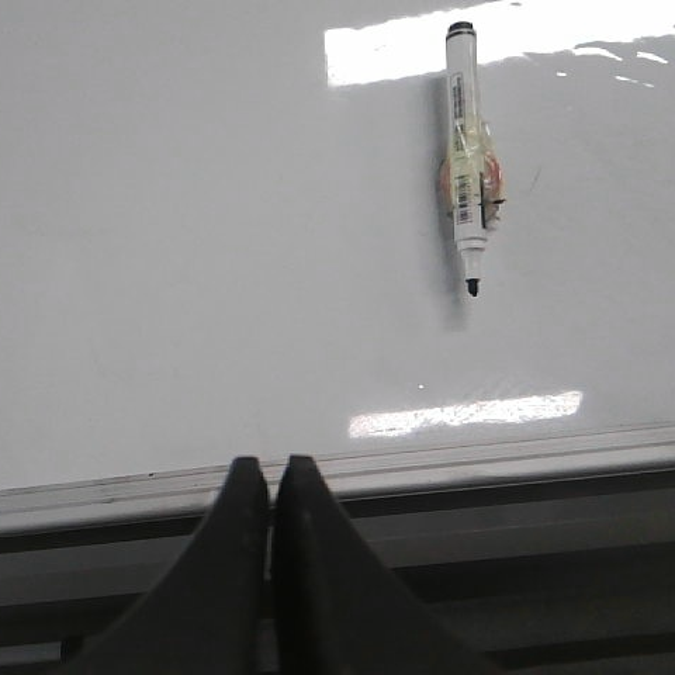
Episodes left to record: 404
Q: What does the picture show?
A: A white marker with a black tip and tape around it rests on a shiny white surface, with dark gripper fingers in the foreground.
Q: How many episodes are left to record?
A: There are 404 episodes left to record.
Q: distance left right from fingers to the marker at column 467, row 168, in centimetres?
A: Right 9.6 centimeters
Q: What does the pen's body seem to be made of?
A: White plastic
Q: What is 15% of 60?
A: 9
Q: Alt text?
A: A robot gripper points toward a marker on a glossy white surface.
